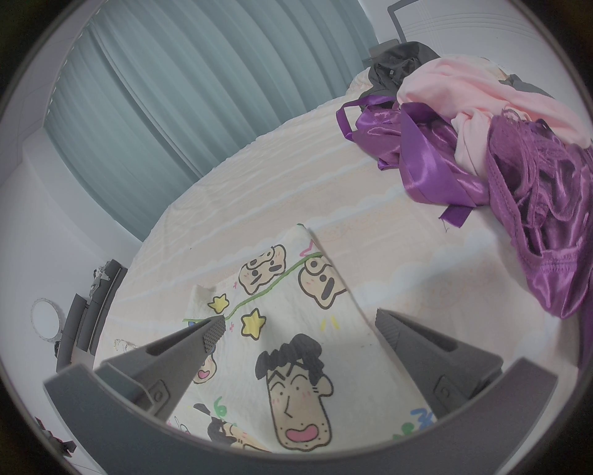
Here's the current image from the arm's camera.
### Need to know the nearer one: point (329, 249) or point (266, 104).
point (329, 249)

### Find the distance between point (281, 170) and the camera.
287 mm

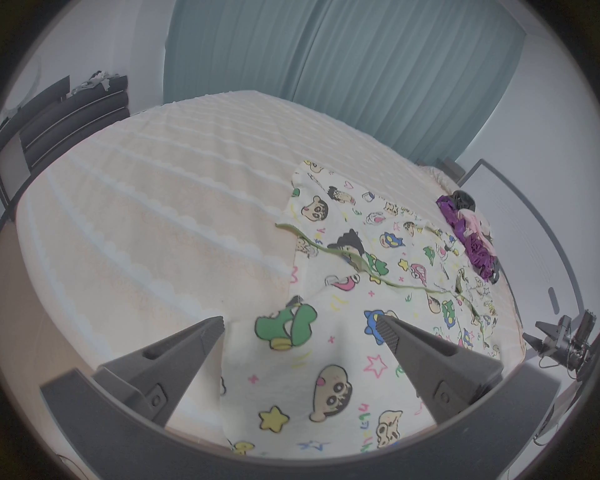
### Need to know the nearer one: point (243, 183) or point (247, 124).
point (243, 183)

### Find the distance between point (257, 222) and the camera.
200 mm

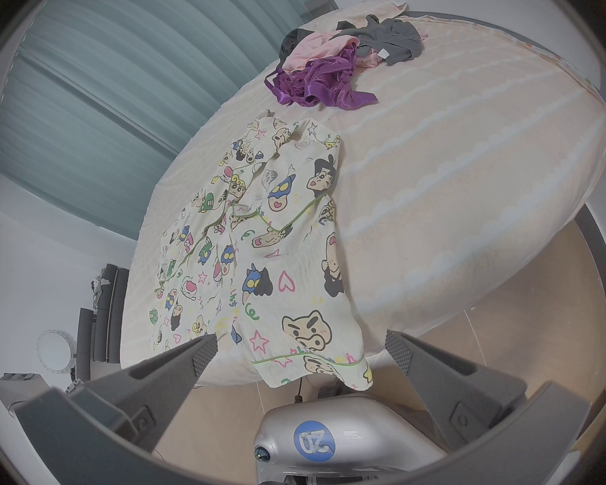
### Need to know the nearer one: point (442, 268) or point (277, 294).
point (442, 268)

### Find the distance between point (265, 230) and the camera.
244 mm

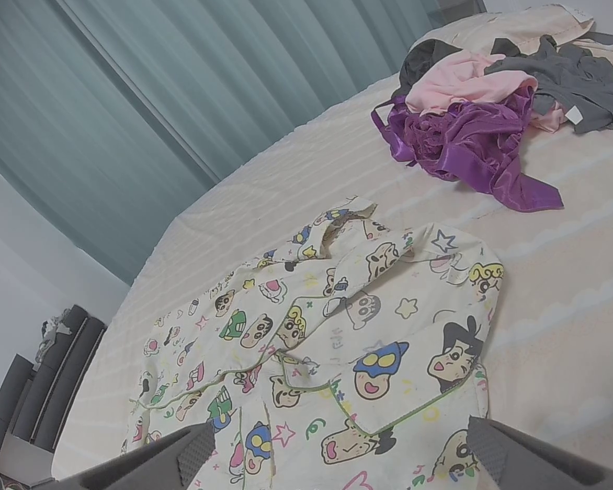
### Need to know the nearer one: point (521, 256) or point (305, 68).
point (521, 256)

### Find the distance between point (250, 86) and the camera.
1428 mm

